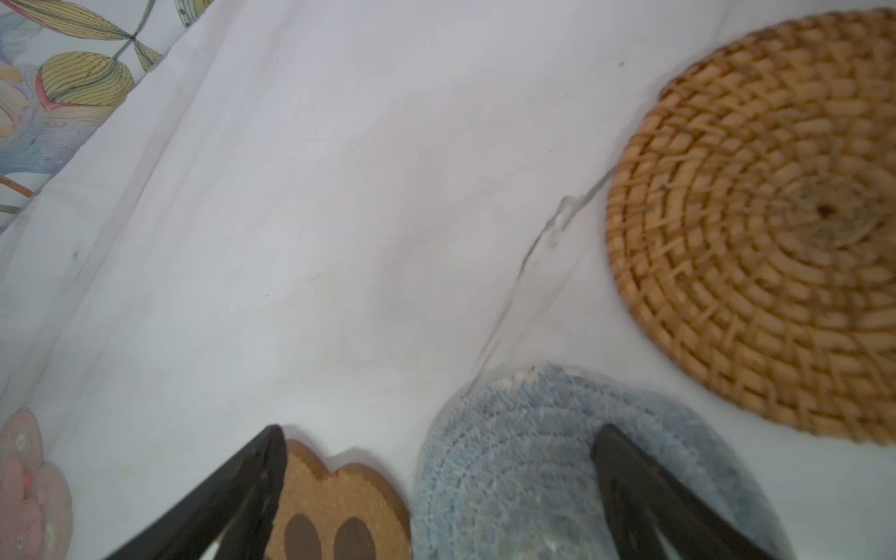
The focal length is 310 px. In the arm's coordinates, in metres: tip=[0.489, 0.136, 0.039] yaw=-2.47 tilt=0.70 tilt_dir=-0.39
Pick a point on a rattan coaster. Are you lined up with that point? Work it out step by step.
Rattan coaster: at (751, 222)
Spot straight below the gripper: (454, 421)
Error right in the picture ~ 0.090 m
Error up in the picture ~ 0.060 m
Picture right, in the arm's axes = (cos(yaw), sin(yaw)) = (cos(-2.47), sin(-2.47)) = (-0.783, -0.622)
Picture up, in the arm's axes = (-sin(yaw), cos(yaw)) = (0.622, -0.783)
Move = error right * picture right + error up * picture up = 0.090 * (-0.783, -0.622) + 0.060 * (0.622, -0.783) = (-0.033, -0.103) m
Goal = tip + move = (0.489, 0.136) + (-0.033, -0.103) = (0.456, 0.033) m
Distance to move = sqrt((-0.033)**2 + (-0.103)**2) = 0.108 m
Lined up (within 0.02 m)? 0.108 >= 0.02, so no
